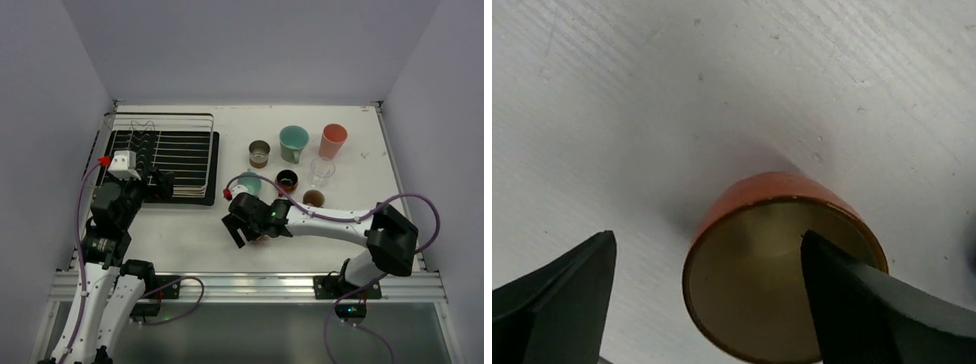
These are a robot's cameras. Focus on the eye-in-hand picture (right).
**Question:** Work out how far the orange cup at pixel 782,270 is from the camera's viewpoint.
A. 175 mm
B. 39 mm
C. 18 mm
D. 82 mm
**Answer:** A.

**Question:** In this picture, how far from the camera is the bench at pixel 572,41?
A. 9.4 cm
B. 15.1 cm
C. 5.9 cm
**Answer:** B.

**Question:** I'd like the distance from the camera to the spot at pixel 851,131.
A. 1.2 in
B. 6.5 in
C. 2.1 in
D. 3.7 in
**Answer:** B.

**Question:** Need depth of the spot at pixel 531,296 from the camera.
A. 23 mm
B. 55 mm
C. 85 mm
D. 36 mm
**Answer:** C.

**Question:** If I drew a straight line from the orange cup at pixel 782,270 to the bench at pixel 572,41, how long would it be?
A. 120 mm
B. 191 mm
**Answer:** A.

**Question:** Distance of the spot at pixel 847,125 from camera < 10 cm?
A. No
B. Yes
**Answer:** A.

